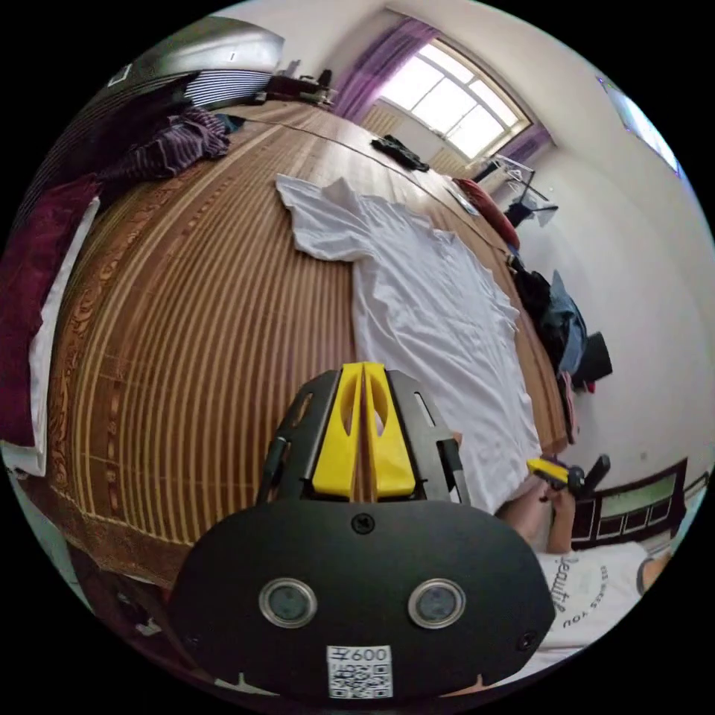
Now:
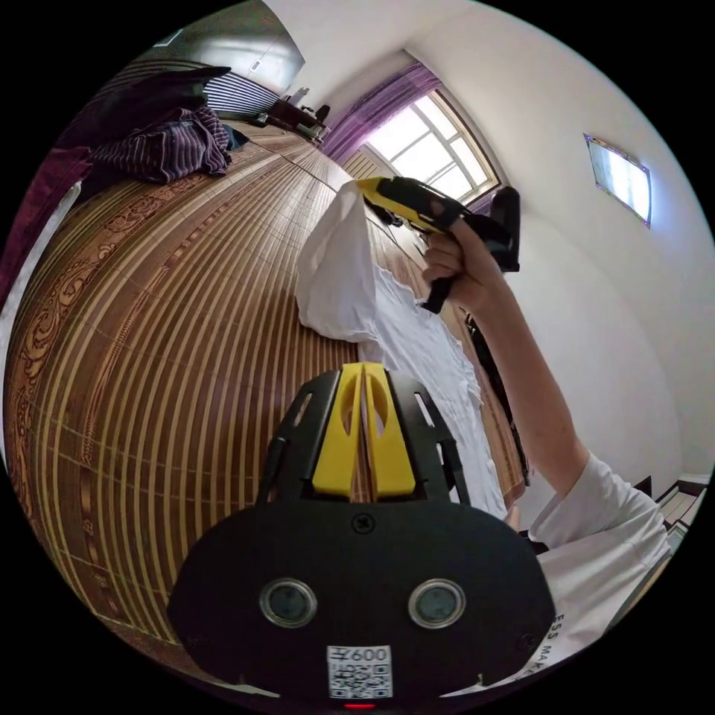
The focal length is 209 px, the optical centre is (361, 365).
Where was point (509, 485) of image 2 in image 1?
[549, 437]
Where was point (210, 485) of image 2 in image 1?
[208, 384]
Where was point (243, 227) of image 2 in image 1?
[245, 192]
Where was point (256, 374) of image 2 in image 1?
[255, 299]
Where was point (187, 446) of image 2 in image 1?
[194, 354]
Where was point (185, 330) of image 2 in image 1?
[197, 274]
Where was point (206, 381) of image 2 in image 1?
[213, 307]
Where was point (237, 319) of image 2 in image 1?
[240, 260]
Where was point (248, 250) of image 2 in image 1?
[250, 208]
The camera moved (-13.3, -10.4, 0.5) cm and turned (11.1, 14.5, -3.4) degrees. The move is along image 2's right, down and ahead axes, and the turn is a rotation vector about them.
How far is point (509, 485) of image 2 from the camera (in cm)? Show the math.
Match in image 1: (549, 437)
Lens distortion: too large to triangulate
Depth ≈ 128.3 cm
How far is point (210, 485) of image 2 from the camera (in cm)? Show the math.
Match in image 1: (208, 384)
Lens distortion: too large to triangulate
Depth ≈ 22.6 cm
